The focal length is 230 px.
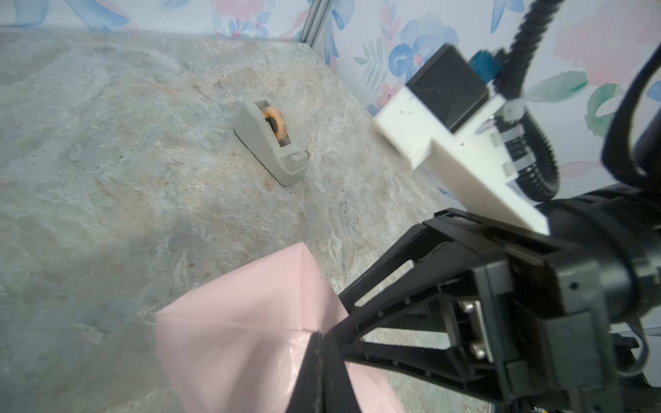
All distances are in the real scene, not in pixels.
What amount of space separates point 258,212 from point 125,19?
35.6 cm

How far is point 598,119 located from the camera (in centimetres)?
41.1

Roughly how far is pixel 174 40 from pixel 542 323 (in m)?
0.530

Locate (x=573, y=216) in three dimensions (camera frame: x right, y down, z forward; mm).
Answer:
(124, 3, 116)

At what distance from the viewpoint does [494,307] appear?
9.7 centimetres

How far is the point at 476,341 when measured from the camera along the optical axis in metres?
0.106

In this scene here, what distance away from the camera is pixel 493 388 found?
4.11 inches

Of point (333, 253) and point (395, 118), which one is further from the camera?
point (333, 253)

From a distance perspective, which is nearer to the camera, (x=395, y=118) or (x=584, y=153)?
(x=395, y=118)

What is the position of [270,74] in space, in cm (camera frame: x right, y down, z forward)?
(-11.0, -25.6, 46.4)

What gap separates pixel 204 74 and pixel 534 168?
0.438m

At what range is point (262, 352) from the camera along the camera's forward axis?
0.361ft

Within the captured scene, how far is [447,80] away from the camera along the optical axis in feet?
0.342

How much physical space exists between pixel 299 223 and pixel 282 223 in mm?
24

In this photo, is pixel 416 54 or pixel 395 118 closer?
pixel 395 118

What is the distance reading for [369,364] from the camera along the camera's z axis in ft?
0.395

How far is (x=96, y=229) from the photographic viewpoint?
0.211m
